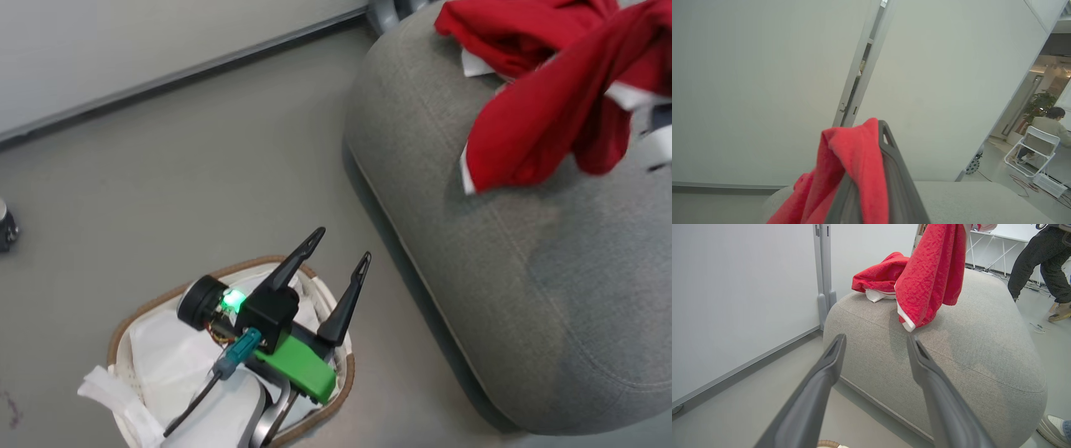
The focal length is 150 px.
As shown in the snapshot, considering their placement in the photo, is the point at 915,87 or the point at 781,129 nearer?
the point at 781,129

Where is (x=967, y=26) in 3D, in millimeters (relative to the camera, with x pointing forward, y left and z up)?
(651, -423, 375)

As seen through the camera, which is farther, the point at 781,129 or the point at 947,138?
the point at 947,138

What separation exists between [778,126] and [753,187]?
0.301 meters

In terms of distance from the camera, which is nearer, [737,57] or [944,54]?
[737,57]

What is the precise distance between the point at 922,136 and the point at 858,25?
24.22 inches

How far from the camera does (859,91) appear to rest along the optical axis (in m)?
0.615

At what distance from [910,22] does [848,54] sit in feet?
0.848

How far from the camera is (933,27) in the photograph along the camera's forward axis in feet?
1.968

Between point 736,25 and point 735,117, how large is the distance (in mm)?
286

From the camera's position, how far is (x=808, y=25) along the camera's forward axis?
0.464 metres

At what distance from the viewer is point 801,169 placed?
25.74 inches

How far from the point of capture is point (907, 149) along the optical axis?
0.826m

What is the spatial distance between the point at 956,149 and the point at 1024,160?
270.5 centimetres

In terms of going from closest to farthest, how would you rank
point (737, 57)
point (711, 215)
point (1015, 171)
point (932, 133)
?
point (737, 57) → point (711, 215) → point (932, 133) → point (1015, 171)

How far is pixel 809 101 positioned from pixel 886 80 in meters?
0.315

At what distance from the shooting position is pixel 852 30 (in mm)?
512

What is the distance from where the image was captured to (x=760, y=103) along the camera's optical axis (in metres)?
0.505

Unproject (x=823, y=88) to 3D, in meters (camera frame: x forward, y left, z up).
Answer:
(0.558, 0.174, 0.086)

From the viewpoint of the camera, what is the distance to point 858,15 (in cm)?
49.9

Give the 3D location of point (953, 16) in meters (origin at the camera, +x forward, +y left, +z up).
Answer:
(0.610, -0.337, 0.392)

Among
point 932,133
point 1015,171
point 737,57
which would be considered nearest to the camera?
point 737,57

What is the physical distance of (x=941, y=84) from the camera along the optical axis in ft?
2.393
